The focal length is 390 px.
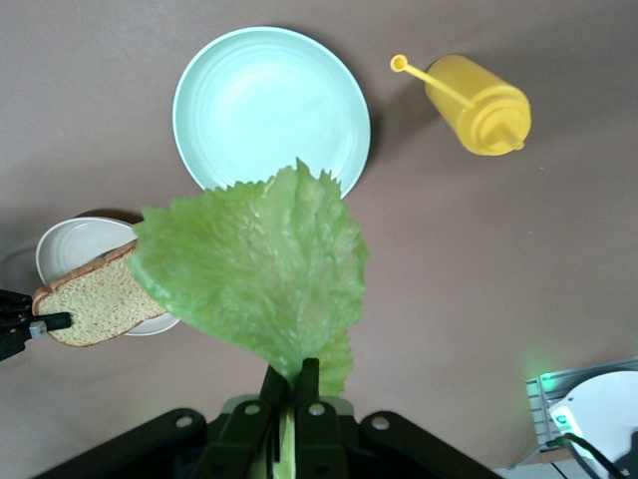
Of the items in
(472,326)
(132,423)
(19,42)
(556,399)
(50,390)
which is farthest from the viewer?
(132,423)

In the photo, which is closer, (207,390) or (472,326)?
(472,326)

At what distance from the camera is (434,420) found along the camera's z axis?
0.687 metres

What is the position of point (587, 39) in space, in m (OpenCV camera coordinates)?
(0.242, -0.184, 0.348)

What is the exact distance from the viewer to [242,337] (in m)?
0.134

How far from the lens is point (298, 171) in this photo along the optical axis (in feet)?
0.536

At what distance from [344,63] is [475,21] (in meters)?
0.122

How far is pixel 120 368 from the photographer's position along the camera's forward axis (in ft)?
2.126

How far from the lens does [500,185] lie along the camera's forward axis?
1.421 ft

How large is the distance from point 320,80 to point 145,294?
1.151 feet

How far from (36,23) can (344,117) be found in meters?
0.307

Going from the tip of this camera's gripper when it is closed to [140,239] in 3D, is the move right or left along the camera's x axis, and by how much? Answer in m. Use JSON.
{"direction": "left", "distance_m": 0.053}

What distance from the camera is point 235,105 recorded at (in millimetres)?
394

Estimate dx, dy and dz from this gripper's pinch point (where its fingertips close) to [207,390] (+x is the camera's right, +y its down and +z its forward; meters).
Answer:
(-0.188, 0.201, 0.506)

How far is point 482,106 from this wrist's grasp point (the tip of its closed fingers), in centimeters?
20.5

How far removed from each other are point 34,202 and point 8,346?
0.173m

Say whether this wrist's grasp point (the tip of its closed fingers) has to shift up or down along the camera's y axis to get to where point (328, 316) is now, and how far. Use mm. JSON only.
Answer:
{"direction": "up", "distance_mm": 31}

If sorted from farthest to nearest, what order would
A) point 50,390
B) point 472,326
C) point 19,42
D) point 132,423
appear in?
point 132,423
point 50,390
point 472,326
point 19,42

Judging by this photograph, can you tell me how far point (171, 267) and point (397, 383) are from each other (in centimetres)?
58.0

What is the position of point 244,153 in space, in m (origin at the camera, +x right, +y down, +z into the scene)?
(-0.084, -0.096, 0.421)

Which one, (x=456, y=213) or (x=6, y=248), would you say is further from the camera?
(x=6, y=248)

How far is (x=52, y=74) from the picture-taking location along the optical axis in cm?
39.0

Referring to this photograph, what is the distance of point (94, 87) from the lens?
1.297 feet

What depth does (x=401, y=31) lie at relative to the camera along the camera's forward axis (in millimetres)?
353

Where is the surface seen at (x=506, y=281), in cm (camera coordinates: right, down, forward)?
(24.5, 5.4, 50.8)

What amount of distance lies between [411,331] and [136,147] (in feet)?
1.436

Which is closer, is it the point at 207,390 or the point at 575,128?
the point at 575,128
